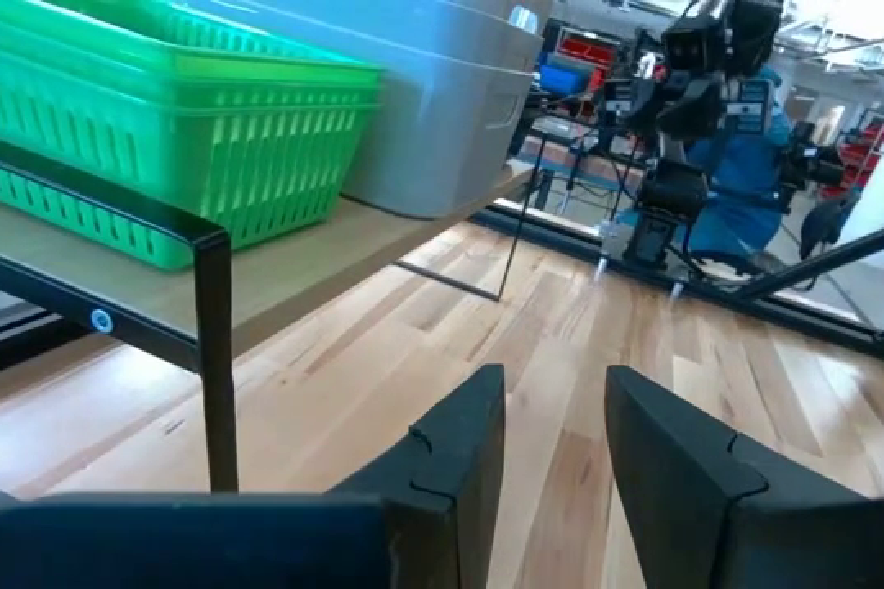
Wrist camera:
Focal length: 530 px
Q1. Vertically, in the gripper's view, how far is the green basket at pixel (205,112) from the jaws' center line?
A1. 5.4cm up

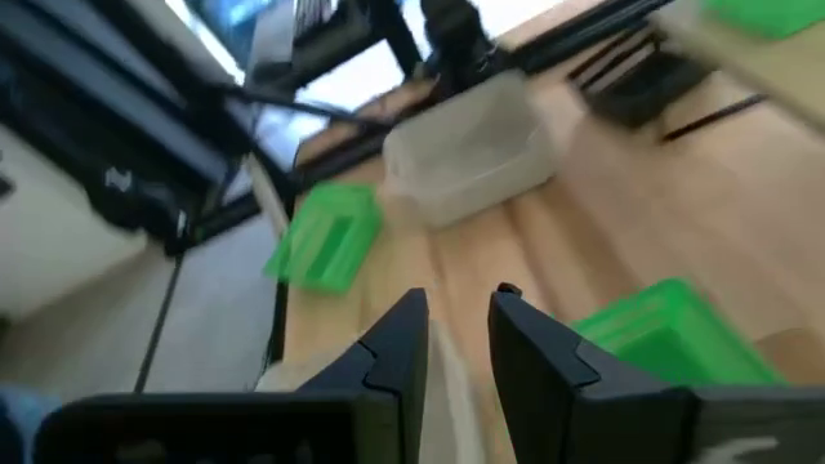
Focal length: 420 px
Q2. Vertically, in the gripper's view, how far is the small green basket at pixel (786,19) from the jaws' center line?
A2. 9.3cm up

